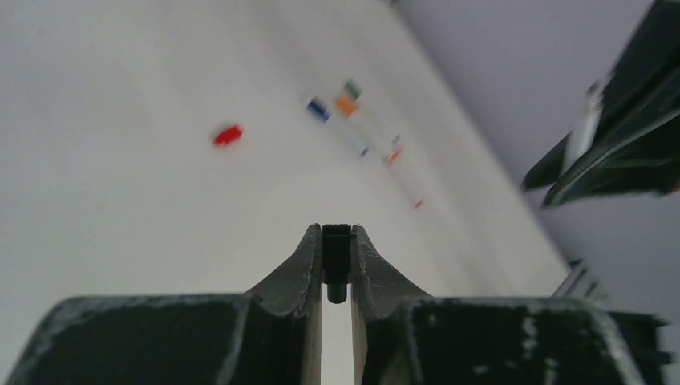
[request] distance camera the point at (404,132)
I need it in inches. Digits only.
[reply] 22.4
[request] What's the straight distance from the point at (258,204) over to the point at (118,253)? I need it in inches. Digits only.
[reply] 5.3
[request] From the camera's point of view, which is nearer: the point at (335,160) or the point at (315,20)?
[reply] point at (335,160)
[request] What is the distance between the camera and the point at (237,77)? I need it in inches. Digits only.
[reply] 17.2
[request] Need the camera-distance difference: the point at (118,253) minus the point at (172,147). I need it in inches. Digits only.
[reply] -2.7
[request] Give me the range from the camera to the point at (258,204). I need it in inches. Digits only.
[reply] 14.4
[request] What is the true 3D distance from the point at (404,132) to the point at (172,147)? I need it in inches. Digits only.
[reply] 14.1
